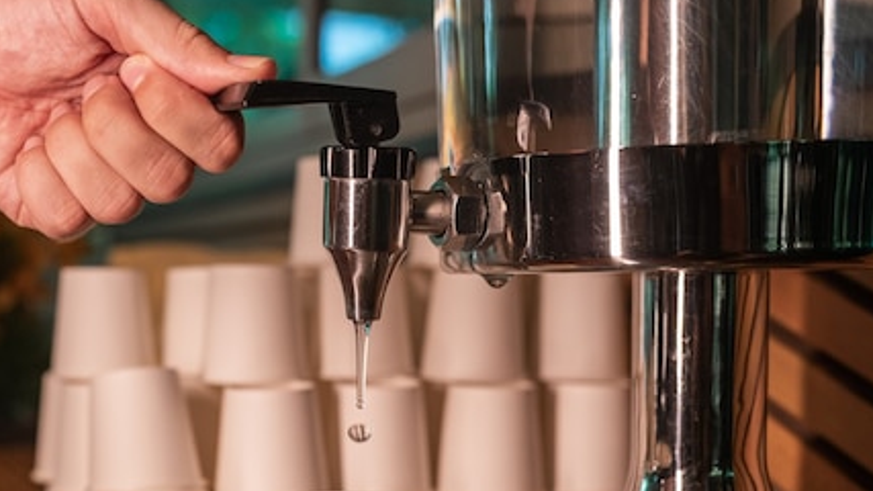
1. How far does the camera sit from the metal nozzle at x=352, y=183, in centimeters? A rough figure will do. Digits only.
73
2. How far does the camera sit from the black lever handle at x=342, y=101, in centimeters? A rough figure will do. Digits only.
73
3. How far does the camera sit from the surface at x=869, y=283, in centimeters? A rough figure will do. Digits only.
91
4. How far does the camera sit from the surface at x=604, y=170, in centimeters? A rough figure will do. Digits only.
72
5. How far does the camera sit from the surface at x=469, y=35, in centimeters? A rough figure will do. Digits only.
80
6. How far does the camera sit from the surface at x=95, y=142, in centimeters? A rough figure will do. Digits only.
83
